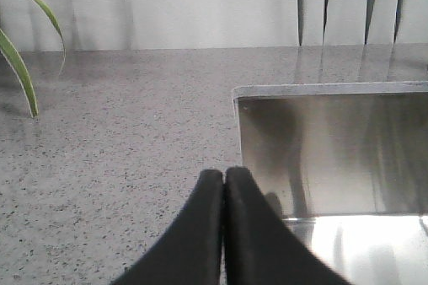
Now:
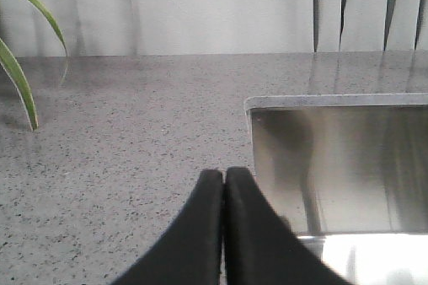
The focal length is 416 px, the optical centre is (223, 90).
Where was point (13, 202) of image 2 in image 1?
[17, 178]
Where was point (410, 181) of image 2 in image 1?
[389, 165]
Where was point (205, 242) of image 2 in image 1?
on the gripper
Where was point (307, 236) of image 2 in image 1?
[293, 218]
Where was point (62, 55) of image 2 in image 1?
[59, 49]
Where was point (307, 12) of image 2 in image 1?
[293, 8]
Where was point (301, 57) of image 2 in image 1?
[286, 51]
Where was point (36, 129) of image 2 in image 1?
[36, 116]
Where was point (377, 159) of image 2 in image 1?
[358, 145]
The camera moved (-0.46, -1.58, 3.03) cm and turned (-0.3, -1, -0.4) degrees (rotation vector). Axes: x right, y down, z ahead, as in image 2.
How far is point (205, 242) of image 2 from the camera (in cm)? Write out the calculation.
In image 1: it moves with the camera, so can't triangulate
Depth: about 7.9 cm
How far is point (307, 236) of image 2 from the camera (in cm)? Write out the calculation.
In image 1: (293, 218)
Lens distortion: small
With the camera's turn undone = (293, 218) rotated by (0.3, 1, 0.4) degrees = (299, 217)
Disparity in y = 217 - 236 = -19 px
Pixels from centre = 217 - 90 = 127 px
Depth = (focal length * move down - pixels from centre * move ahead) / disparity = (416 * (-1.58) - 127 * 3.03) / (-19) = (-657.28 - 384.81) / (-19) = -1042.09 / (-19) = 54.8 cm
